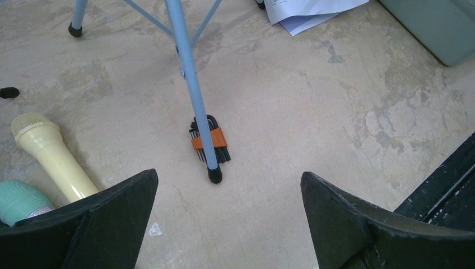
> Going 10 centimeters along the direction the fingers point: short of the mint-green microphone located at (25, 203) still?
No
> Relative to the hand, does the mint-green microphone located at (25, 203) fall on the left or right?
left
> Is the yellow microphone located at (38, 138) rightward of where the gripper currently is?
No
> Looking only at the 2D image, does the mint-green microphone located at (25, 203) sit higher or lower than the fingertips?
Lower
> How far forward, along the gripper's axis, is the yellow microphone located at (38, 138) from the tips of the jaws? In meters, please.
0.126
